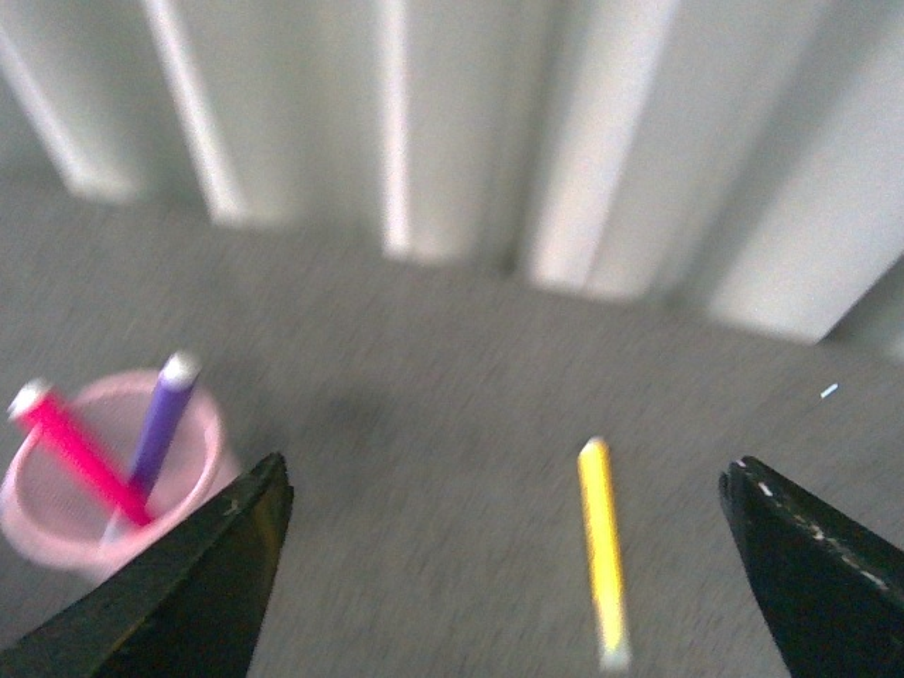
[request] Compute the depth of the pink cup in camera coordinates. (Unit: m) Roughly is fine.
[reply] 0.25 m
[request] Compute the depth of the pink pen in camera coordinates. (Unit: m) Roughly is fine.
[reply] 0.22 m
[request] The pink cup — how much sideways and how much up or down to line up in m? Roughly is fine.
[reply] 0.19 m to the left, 0.13 m down
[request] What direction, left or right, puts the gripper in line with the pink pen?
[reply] Left
